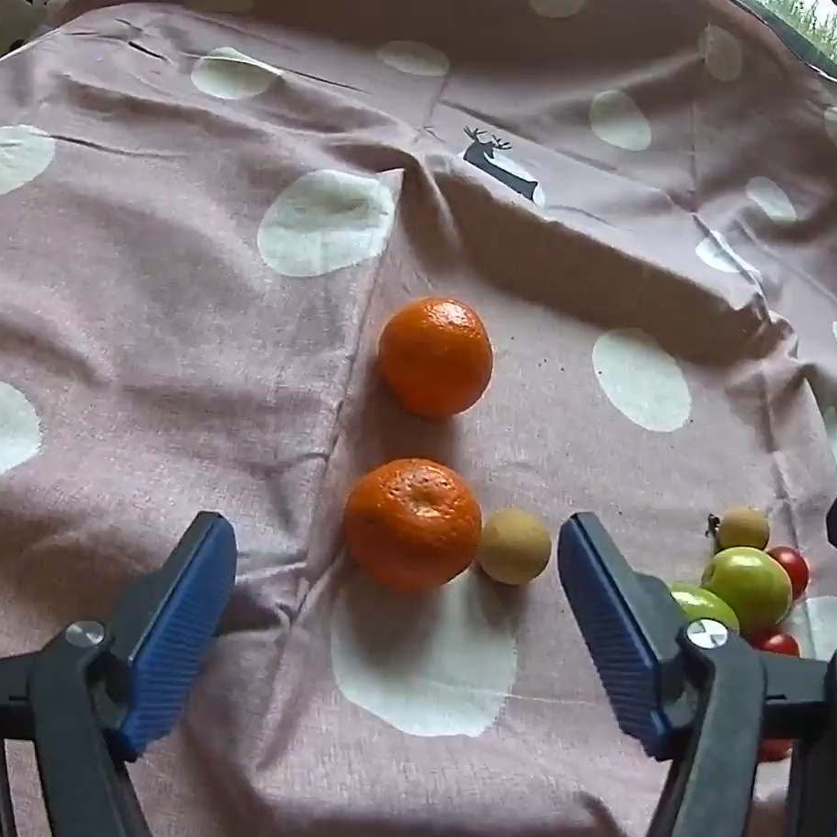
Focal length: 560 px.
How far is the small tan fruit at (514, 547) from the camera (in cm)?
19.2
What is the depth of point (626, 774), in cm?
14.5
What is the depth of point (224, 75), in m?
0.33
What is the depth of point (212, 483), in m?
0.16
